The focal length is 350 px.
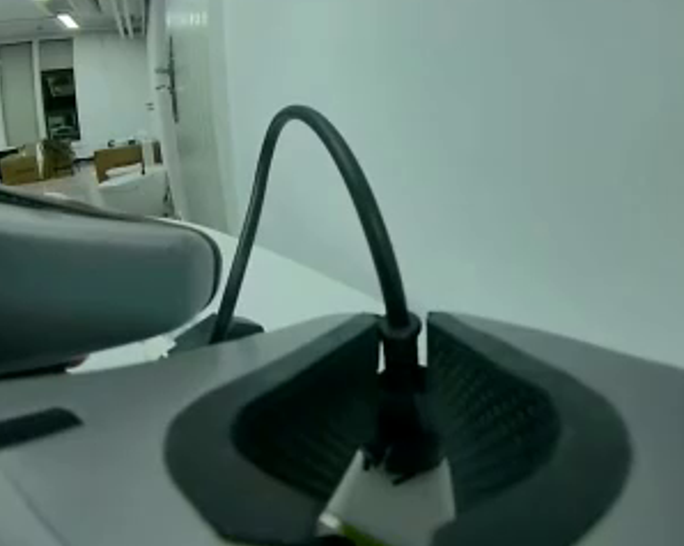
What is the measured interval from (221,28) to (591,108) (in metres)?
0.532

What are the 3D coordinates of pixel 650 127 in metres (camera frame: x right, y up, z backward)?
(0.111, 0.044, -0.087)

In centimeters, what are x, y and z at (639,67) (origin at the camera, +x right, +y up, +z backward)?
(10.7, 6.6, -8.1)

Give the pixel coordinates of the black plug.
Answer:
[400,414]

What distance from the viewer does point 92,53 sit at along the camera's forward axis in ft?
8.430

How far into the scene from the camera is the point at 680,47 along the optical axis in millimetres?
65

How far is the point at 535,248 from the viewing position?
15.0 cm

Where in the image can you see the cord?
[361, 198]

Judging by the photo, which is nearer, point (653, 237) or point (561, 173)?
point (653, 237)

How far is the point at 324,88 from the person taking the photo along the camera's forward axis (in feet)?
0.821

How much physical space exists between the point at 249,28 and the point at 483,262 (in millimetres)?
383

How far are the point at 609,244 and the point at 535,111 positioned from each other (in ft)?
0.216

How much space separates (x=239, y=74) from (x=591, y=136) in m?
0.433

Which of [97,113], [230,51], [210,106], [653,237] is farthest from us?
[97,113]

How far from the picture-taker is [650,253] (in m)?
0.107

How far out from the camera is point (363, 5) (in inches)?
7.18

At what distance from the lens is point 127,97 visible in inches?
114.31

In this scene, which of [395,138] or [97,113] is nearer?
[395,138]

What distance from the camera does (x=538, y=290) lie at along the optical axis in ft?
0.519
